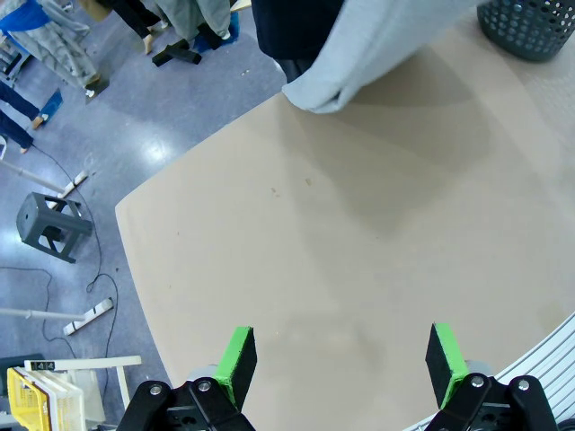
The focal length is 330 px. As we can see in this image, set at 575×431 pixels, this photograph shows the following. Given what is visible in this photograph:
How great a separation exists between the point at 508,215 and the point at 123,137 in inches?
84.61

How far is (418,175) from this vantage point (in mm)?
459

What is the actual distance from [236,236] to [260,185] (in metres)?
0.092

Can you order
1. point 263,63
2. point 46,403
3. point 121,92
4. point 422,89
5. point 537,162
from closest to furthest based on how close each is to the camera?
point 537,162 < point 422,89 < point 46,403 < point 263,63 < point 121,92

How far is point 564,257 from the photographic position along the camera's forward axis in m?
0.359

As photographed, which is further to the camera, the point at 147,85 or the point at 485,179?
the point at 147,85

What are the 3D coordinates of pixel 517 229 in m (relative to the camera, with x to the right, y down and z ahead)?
(0.337, 0.013, 0.394)

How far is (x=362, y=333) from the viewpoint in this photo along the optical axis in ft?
1.413

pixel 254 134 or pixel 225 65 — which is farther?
pixel 225 65

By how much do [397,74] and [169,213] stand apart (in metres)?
0.480

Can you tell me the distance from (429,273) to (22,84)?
484.5 cm

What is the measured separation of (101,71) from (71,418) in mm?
2568

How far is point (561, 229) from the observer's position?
0.369 metres

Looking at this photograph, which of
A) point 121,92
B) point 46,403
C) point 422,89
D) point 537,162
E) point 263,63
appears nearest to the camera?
point 537,162

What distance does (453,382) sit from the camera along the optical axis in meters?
0.088

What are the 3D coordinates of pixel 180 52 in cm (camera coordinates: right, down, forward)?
(-71.2, -111.9, 188.9)

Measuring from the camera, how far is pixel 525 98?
42.8 centimetres

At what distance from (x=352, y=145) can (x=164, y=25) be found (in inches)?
93.72

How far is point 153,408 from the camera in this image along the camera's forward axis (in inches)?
3.09

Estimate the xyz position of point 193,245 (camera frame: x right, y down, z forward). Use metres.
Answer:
(-0.160, 0.043, 0.542)

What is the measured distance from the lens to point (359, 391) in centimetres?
41.0

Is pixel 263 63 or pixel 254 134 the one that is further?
pixel 263 63

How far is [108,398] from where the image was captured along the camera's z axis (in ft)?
4.814
